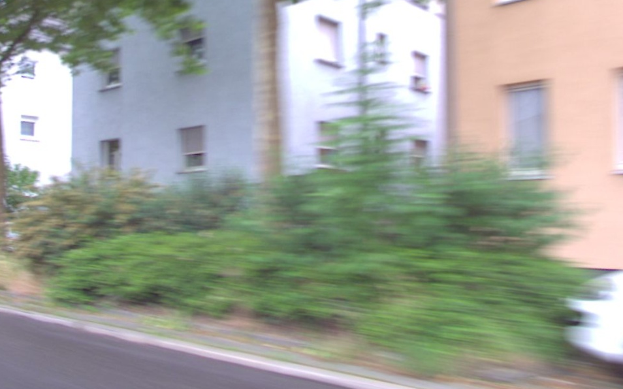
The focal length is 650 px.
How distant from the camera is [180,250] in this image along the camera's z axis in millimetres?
7863

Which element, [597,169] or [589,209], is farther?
[597,169]

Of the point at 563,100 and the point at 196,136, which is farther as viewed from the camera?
the point at 196,136

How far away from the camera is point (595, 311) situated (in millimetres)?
6358

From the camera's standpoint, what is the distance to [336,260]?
21.2 ft

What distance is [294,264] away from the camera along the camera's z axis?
6.33 meters

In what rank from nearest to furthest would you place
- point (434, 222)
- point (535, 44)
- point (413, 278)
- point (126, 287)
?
1. point (413, 278)
2. point (434, 222)
3. point (126, 287)
4. point (535, 44)

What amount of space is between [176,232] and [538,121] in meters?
6.51

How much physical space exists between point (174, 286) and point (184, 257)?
1.27 ft

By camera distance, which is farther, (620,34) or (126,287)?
(620,34)

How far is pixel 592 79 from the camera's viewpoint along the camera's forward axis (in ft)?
34.8

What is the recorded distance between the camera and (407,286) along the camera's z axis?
5.82 meters

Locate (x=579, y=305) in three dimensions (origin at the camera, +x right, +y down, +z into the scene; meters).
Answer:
(2.43, 0.99, 6.08)

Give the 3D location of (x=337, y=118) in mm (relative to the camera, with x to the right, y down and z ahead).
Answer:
(265, -757, 6685)

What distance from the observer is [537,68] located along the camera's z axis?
11155 mm

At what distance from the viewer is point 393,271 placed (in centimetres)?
590

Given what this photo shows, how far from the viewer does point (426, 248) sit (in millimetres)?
6439

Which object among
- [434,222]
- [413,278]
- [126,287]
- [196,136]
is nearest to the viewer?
[413,278]

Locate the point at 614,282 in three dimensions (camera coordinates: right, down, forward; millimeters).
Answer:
(2466, 699, 5468)

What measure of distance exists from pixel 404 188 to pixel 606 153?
5636 millimetres

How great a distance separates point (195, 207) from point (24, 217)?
2.91m

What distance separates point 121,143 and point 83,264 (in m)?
13.6

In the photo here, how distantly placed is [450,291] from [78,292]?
5215mm
